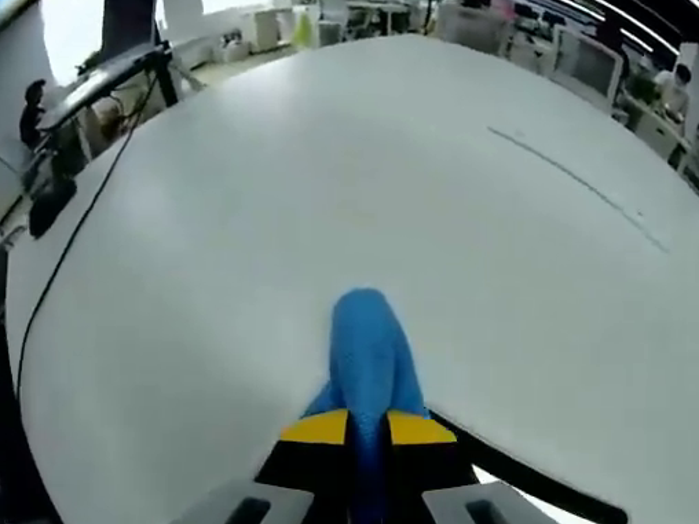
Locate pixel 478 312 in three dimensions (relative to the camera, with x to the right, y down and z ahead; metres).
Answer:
(0.078, 0.030, 0.162)

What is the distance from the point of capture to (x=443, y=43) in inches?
26.31

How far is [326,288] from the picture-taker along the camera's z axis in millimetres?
172

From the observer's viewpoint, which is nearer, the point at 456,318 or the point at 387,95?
the point at 456,318

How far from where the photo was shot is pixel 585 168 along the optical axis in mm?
278

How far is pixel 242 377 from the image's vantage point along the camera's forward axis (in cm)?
13.9

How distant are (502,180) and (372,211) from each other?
0.137 meters

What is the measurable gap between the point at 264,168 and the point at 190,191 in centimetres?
7.2

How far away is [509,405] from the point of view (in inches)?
5.03

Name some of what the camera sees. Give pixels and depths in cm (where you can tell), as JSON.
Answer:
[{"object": "cleaning cloth", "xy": [369, 355], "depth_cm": 11.7}, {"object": "table", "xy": [308, 180], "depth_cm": 23.2}, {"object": "mirror", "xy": [542, 494]}]

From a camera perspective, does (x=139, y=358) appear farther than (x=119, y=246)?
No

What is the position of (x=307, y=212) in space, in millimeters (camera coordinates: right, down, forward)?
(-31, -36, 209)

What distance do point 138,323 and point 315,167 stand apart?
0.189 meters

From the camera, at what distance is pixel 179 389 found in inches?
5.21

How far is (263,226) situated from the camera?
0.202 meters

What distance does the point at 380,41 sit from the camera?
60.6cm

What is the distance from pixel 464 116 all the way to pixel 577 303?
0.879ft

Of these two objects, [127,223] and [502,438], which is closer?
[502,438]
